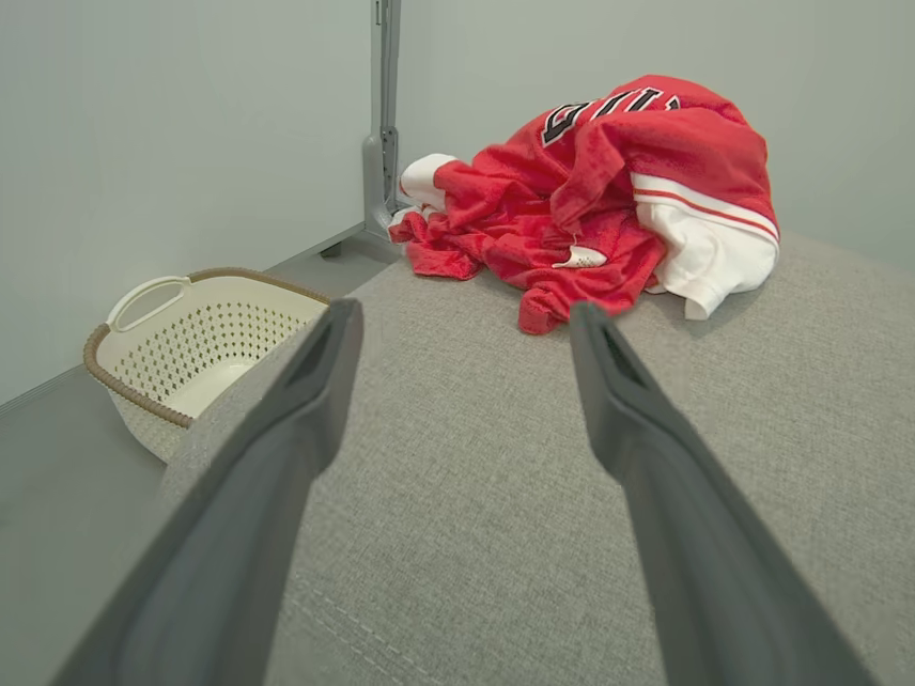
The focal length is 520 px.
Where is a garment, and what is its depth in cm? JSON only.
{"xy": [651, 234], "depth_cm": 33.9}
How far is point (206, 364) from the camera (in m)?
0.747
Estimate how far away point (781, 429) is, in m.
0.264
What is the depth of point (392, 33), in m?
0.933
